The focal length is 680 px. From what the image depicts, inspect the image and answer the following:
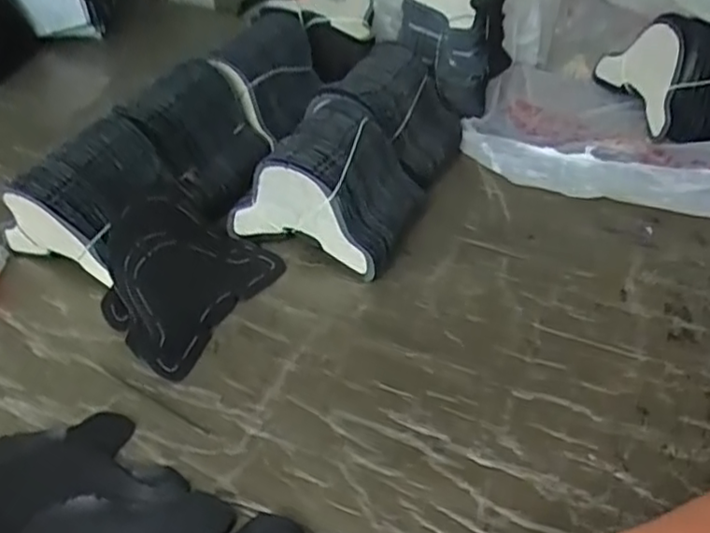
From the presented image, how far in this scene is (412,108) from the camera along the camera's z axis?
58.1 cm

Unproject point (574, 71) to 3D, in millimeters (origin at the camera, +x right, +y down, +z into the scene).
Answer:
(277, -246, 854)

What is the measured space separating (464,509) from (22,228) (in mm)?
391

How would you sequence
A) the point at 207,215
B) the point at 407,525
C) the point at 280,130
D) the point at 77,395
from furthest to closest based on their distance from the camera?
the point at 280,130
the point at 207,215
the point at 77,395
the point at 407,525

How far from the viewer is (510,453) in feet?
1.332

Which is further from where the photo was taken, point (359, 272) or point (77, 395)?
point (359, 272)

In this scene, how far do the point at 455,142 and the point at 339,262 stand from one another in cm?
18.8

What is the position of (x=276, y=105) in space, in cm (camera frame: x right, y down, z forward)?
(-7.3, -15.0, 62.7)

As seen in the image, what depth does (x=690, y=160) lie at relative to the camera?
612 mm

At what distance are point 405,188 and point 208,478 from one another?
10.94 inches

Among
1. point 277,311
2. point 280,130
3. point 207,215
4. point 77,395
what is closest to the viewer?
point 77,395

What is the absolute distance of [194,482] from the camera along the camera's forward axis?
40.1cm

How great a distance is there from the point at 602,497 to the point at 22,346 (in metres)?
0.398

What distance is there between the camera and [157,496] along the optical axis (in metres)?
0.389

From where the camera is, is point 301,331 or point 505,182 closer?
point 301,331

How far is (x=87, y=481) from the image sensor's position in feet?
1.275

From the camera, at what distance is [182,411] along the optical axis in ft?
1.443

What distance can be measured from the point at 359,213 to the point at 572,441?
0.218 m

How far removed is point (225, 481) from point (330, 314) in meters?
0.146

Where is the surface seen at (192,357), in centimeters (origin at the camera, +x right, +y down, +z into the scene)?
(-11.3, 6.4, 47.2)

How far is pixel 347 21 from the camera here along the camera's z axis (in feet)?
2.186

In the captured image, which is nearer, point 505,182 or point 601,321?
point 601,321

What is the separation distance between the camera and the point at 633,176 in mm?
529
